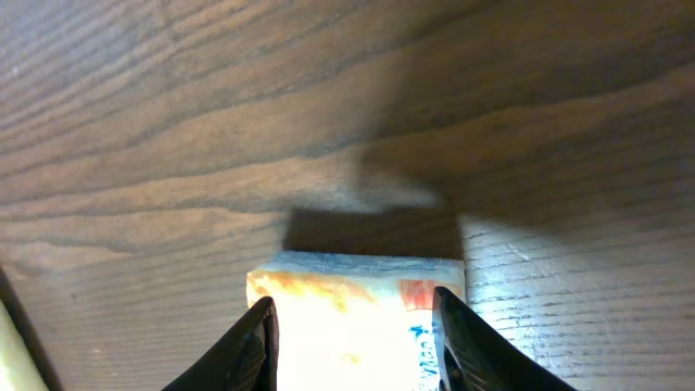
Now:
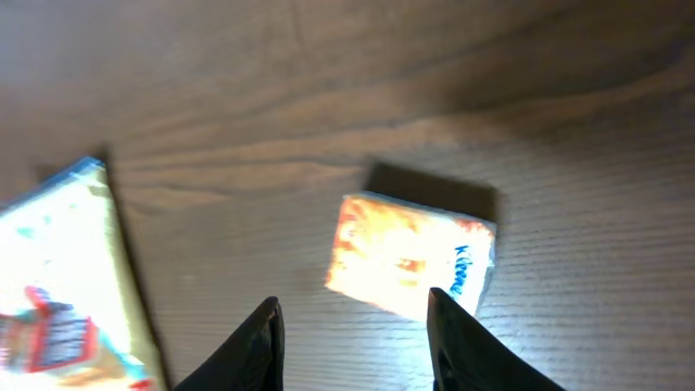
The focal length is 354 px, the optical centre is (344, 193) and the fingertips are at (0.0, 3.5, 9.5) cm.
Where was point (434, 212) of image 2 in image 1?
[370, 276]
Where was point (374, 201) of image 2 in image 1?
[283, 276]
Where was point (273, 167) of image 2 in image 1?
[169, 215]
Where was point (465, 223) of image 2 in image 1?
[413, 287]
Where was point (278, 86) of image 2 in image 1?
[156, 103]
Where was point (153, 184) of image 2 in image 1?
[30, 238]
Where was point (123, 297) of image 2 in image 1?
[17, 387]
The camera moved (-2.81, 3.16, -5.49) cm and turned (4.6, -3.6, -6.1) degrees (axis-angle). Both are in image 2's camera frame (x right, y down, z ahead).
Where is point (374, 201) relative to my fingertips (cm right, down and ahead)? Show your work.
In image 1: (283, 276)
Lens distortion: small
With the camera's turn undone = (283, 276) rotated by (-4.6, 3.6, 6.1) degrees = (295, 300)
Disparity in y = 300 - 201 = 99 px
Pixels from centre = 300 - 193 = 107 px
Depth = (focal length * move down - pixels from centre * move ahead) / disparity = (354 * 3.16 - 107 * (-5.49)) / 99 = (1118.64 - (-587.43)) / 99 = 1706.07 / 99 = 17.2 cm
Right of the camera = (x - centre x) * depth / focal length = (374 - 344) * 17.2 / 354 = 1.5 cm
Down from the camera = (y - centre y) * depth / focal length = (201 - 193) * 17.2 / 354 = 0.4 cm
From the fingertips = (right, down, depth) - fingertips = (1.5, 0.4, 17.2) - (0.0, 3.5, 9.5) = (1.5, -3.1, 7.7) cm
Between the fingers? no
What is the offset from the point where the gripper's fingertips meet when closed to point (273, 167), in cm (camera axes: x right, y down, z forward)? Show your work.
In image 1: (169, 215)
Lens distortion: small
With the camera's turn undone = (169, 215) rotated by (-4.6, 3.6, 6.1) degrees = (192, 225)
Disparity in x = 192 - 273 = -81 px
Pixels from centre = 192 - 344 = -152 px
Depth = (focal length * move right - pixels from centre * move ahead) / disparity = (354 * (-2.81) - (-152) * (-5.49)) / (-81) = (-994.74 - 834.48) / (-81) = -1829.22 / (-81) = 22.6 cm
Right of the camera = (x - centre x) * depth / focal length = (273 - 344) * 22.6 / 354 = -4.5 cm
Down from the camera = (y - centre y) * depth / focal length = (167 - 193) * 22.6 / 354 = -1.7 cm
From the fingertips = (right, down, depth) - fingertips = (-4.5, -1.7, 22.6) - (0.0, 3.5, 9.5) = (-4.5, -5.2, 13.1) cm
Between the fingers? no
